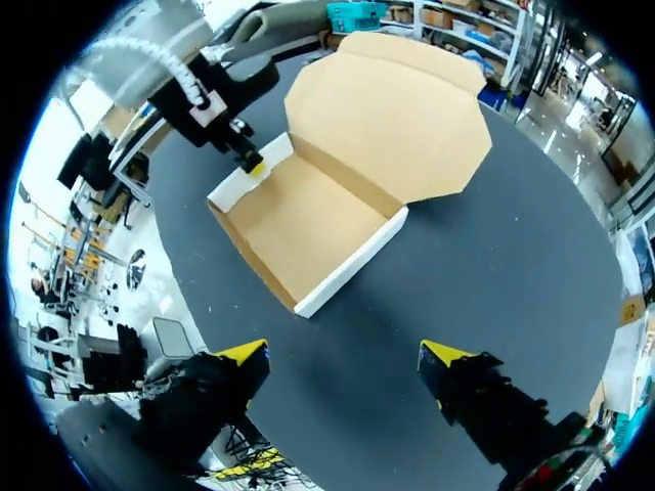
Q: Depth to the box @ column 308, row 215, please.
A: 25cm
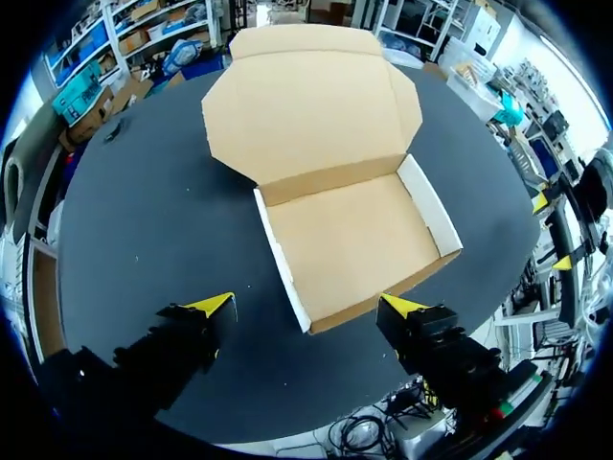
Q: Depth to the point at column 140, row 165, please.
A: 24cm
